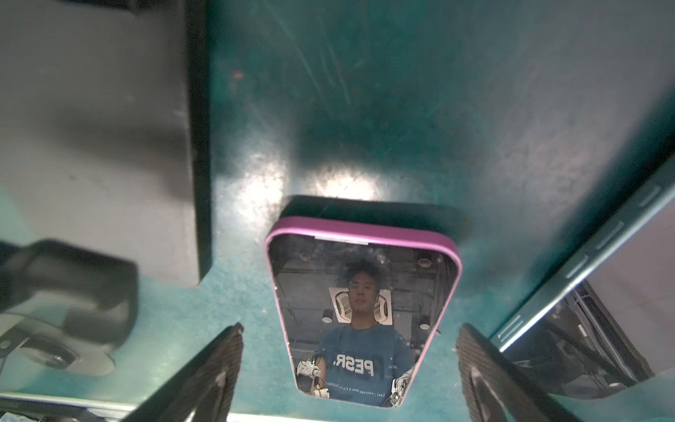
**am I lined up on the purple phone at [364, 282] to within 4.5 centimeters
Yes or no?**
Yes

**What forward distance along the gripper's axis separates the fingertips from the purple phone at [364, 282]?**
0.4 inches ahead.

